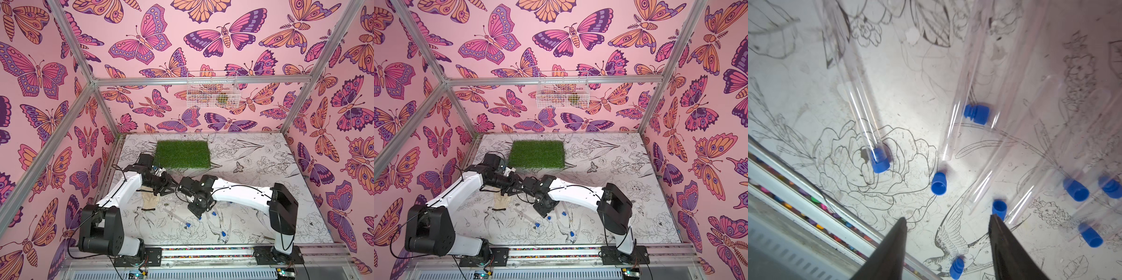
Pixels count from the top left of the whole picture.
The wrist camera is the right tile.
How far in the gripper's pointing direction does the loose stopper located at <999, 208> lie beyond the fingertips? (in m) Roughly is fine. Answer in a sentence.
=> I'd say 0.06m.
hand lined up w/ the loose stopper located at <999, 208> to within 0.03m? Reply YES or NO.
=> NO
